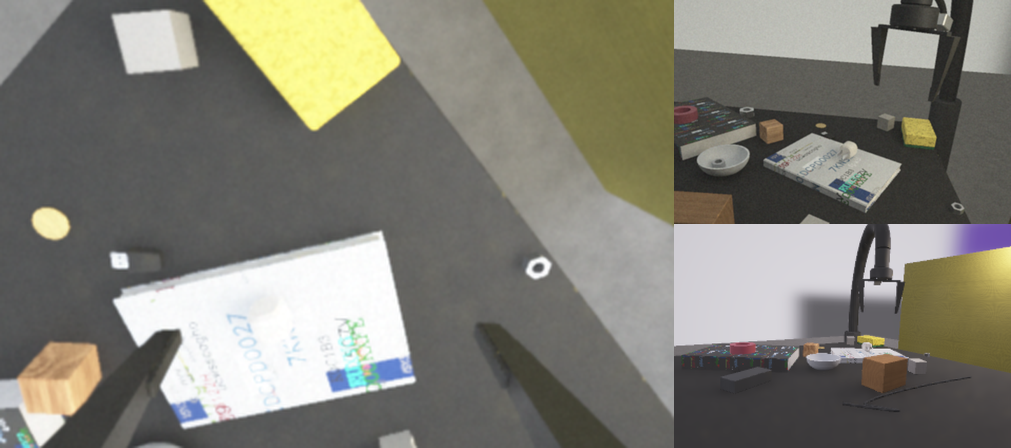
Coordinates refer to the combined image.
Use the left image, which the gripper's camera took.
finger alignment to the block @ (156,41): left 91 millimeters, then up 106 millimeters
finger alignment to the book @ (324,334): left 3 millimeters, then down 110 millimeters
up/down move to align with the sponge @ (297,16) (tool frame): up 118 millimeters
the sponge @ (297,16) left/right of gripper: left
the nut @ (538,268) axial distance ahead of gripper: 132 millimeters
fingertip-to-USB stick @ (139,260) distance: 190 millimeters
the sponge @ (297,16) approach depth from the gripper tips: 97 millimeters
